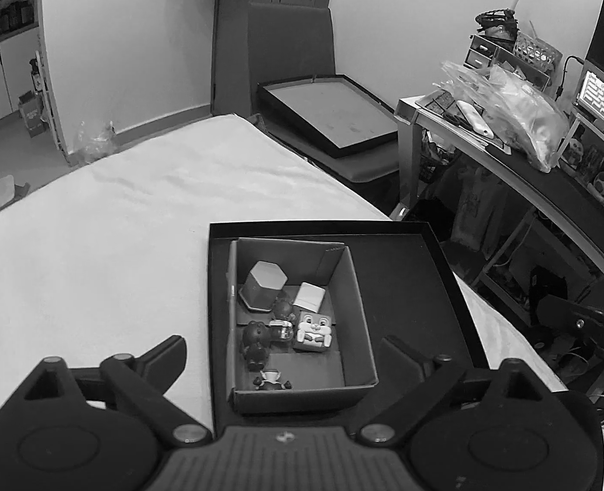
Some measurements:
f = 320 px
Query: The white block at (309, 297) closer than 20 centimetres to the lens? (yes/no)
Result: No
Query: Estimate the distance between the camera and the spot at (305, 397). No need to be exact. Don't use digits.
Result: Thirty-two centimetres
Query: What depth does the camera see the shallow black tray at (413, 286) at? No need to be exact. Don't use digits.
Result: Fifty-five centimetres
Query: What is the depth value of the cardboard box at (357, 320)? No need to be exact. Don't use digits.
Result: Thirty-nine centimetres
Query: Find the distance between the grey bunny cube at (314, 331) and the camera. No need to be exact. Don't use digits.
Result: Forty-one centimetres
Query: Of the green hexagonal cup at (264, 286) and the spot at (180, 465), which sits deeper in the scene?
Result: The green hexagonal cup at (264, 286)
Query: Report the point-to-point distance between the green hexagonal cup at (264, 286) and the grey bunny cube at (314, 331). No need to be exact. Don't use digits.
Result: Nine centimetres
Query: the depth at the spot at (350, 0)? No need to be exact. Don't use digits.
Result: Ninety-four centimetres
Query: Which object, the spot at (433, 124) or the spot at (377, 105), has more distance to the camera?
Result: The spot at (377, 105)
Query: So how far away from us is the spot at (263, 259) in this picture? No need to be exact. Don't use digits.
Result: Forty-five centimetres
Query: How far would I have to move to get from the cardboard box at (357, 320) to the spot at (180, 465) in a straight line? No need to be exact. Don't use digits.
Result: Thirty-six centimetres
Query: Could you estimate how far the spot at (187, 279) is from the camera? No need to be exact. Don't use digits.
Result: Forty-nine centimetres
